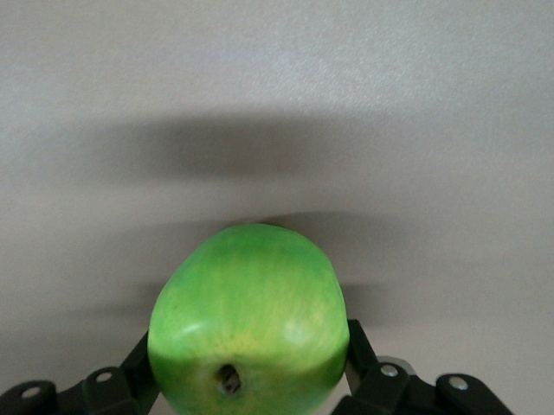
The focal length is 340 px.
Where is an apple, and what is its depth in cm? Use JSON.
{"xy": [248, 332], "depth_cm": 10.6}
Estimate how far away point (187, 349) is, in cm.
10.8
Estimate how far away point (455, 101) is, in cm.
15.2
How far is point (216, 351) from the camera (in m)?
0.106
